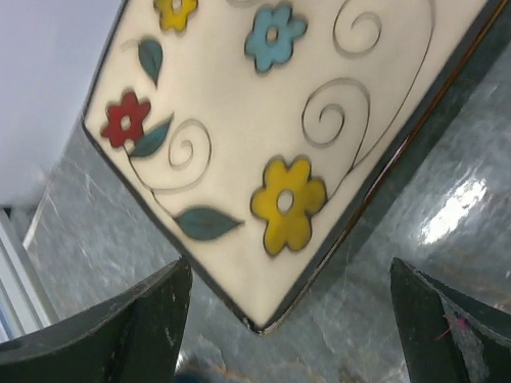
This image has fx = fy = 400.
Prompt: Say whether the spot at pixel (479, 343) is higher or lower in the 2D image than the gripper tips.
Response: The spot at pixel (479, 343) is lower in the 2D image.

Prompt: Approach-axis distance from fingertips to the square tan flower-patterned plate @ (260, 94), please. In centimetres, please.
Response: Roughly 10.0 cm ahead of the tips.

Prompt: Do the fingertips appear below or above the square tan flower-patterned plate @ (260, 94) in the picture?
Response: The fingertips appear below the square tan flower-patterned plate @ (260, 94) in the picture.

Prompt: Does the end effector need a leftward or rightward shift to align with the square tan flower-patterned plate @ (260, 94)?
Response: The answer is left.

